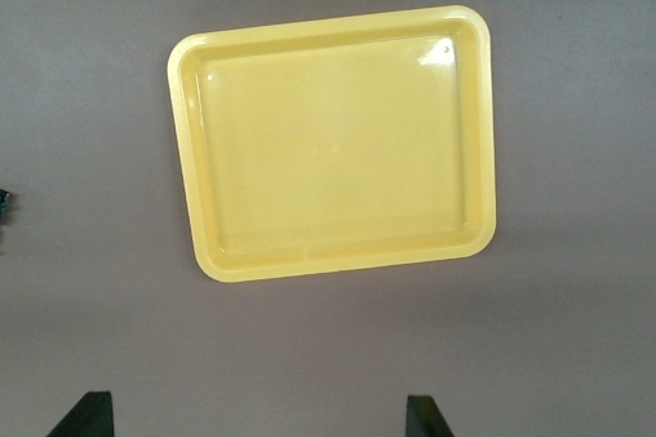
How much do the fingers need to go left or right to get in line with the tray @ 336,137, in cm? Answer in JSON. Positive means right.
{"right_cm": 5.7}

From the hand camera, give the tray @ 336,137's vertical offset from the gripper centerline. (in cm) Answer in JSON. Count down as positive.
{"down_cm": -10.9}

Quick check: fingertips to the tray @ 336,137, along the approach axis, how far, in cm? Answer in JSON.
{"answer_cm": 40.5}

